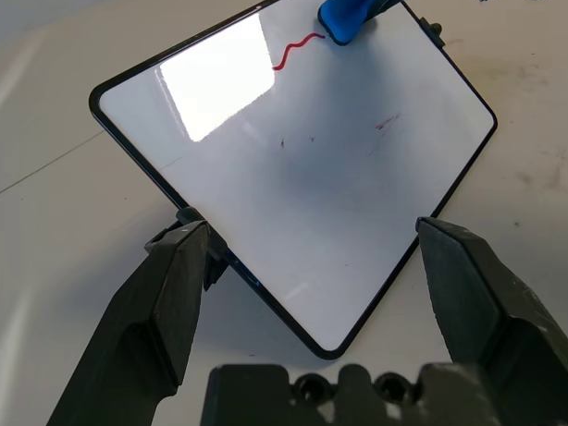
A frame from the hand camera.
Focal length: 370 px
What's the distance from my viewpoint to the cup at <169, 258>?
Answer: no cup in this image
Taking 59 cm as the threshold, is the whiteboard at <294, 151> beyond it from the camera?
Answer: no
